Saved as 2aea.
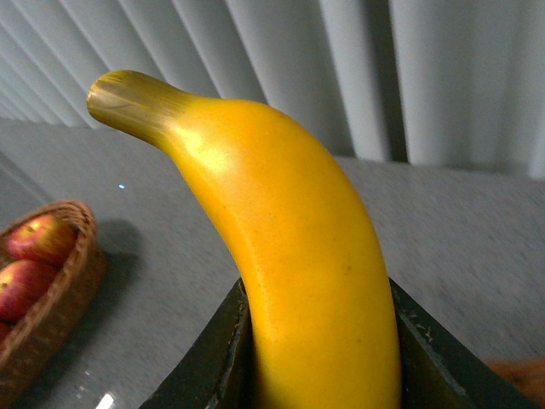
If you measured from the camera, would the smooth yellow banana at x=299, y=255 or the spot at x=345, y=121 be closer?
the smooth yellow banana at x=299, y=255
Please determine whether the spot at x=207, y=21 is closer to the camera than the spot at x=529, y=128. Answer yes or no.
no
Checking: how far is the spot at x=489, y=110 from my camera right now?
about 32.6 cm
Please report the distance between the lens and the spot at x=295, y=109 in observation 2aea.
about 43.5 cm
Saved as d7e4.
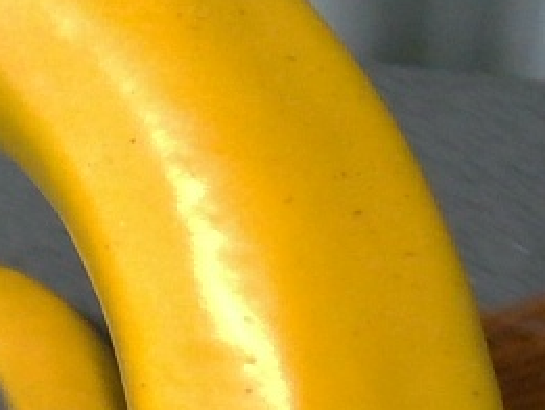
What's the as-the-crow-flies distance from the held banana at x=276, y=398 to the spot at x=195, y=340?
about 0.9 cm
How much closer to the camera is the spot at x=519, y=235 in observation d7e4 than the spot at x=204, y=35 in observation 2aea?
8.1 cm
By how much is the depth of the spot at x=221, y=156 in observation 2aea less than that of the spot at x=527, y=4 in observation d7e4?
33.4 cm
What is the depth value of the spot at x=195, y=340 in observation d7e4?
about 7.0 cm
